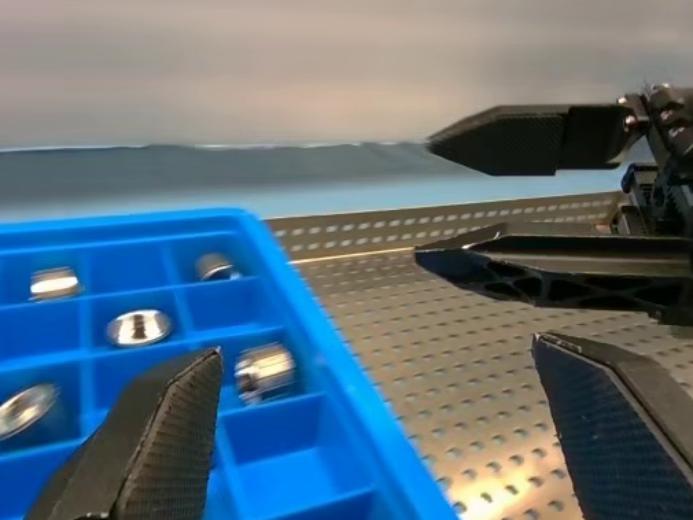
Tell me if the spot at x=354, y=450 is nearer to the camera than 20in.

yes

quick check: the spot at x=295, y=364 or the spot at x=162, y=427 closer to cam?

spot at x=162, y=427

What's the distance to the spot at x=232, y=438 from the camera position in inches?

9.5

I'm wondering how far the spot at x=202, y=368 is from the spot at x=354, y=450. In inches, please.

6.0

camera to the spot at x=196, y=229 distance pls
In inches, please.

14.2

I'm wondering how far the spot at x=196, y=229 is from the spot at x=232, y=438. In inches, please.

6.5

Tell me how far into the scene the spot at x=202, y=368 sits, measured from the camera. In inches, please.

3.6

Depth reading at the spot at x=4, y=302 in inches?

11.8

